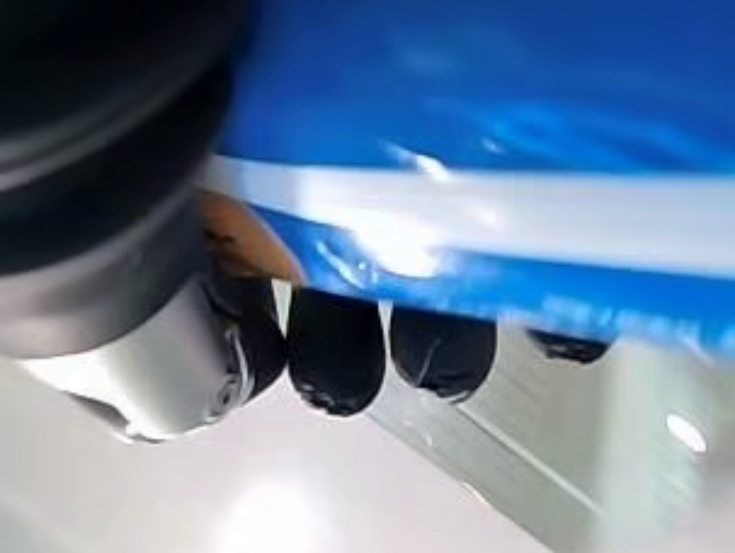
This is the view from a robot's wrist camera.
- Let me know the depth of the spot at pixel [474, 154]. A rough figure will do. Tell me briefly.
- From the lens, the spot at pixel [474, 154] is about 3 inches away.
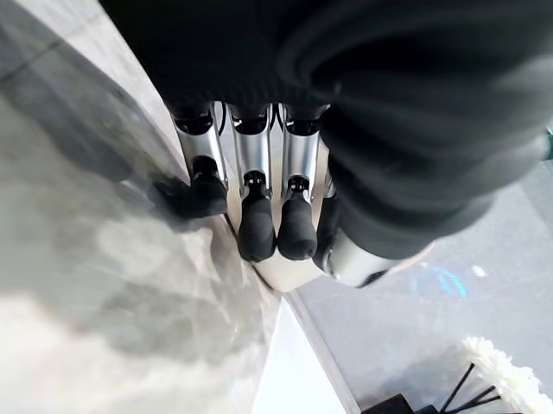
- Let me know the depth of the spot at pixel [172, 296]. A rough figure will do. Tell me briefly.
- From the lens, the spot at pixel [172, 296] is about 3 inches away.
